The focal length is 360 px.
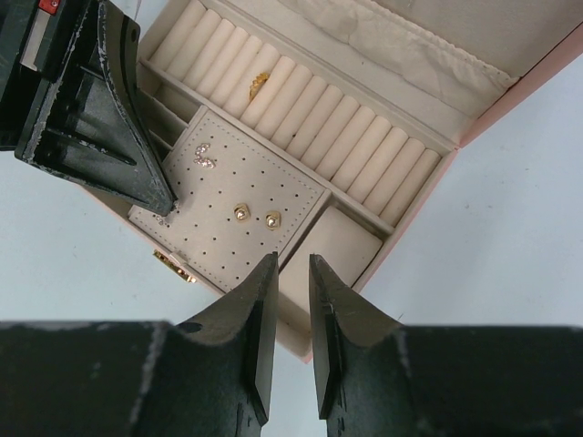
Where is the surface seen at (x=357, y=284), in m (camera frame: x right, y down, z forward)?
(0.039, 0.040, 0.226)

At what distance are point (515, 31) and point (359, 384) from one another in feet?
0.59

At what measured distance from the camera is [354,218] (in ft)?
0.80

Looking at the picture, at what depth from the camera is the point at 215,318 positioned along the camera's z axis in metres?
0.08

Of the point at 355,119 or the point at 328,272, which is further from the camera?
the point at 355,119

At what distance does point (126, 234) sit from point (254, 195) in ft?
0.54

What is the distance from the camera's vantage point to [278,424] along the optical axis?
0.31 m

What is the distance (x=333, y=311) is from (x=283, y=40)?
21.5 centimetres

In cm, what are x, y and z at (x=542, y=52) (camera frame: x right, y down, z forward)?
(11.3, -7.7, 16.2)

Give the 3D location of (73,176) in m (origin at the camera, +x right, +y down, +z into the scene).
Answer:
(-0.132, -0.027, 0.209)

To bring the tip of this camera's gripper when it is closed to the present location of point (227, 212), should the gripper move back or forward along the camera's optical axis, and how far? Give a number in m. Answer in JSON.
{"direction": "forward", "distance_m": 0.096}

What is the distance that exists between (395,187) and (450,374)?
22.0 cm

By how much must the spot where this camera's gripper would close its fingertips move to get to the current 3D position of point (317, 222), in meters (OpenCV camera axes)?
(0.015, -0.016, 0.085)

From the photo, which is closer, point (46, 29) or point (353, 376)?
point (353, 376)

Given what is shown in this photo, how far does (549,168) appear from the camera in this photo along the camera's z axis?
0.29 m

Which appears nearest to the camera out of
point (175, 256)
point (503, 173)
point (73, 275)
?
point (175, 256)

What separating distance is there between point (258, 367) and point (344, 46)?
21.7cm

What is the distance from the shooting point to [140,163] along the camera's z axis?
8.58 inches

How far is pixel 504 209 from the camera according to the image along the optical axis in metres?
0.29

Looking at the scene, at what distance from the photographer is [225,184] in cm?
24.8

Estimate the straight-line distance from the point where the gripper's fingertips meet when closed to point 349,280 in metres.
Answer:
0.09

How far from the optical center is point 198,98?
0.25m

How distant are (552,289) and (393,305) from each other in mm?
127

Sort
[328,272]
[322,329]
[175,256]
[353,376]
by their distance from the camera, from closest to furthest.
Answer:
[353,376]
[322,329]
[328,272]
[175,256]

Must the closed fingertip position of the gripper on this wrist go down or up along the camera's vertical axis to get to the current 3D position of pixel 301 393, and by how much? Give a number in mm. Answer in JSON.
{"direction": "down", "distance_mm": 133}

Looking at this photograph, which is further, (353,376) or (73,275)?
(73,275)

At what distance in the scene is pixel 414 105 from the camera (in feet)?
0.75
